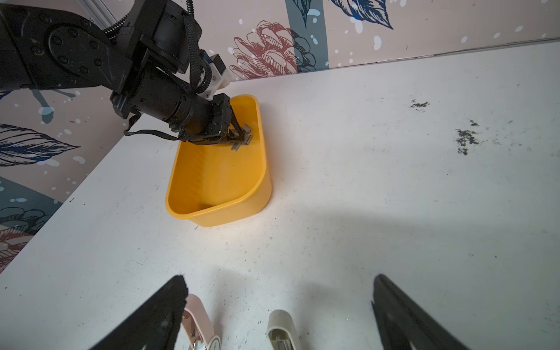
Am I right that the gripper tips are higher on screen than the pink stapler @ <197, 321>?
Yes.
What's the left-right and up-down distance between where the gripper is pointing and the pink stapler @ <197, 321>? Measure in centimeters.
For the TCP to aim directly at the pink stapler @ <197, 321>, the required in-plane correction is 8.3 cm to the left and 13.2 cm down.
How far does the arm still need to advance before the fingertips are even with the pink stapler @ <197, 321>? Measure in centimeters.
Along the gripper's pointing direction, the pink stapler @ <197, 321> lies ahead of the fingertips by 5.5 cm.
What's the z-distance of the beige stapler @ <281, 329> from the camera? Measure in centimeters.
In camera coordinates, the beige stapler @ <281, 329> has a depth of 16.8 cm.
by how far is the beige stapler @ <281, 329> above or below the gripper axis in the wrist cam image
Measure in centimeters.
In the gripper frame, the vertical correction needed to align with the beige stapler @ <281, 329> is 10.1 cm down.
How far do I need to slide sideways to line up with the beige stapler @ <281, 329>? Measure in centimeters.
The side-to-side move that centers the gripper on the beige stapler @ <281, 329> is 0.4 cm to the right.
